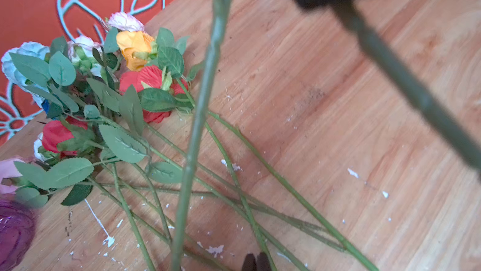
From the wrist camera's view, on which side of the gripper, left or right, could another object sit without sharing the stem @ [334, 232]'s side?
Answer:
left
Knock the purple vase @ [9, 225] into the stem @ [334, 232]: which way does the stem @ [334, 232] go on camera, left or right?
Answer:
right
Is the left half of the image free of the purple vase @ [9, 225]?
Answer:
no
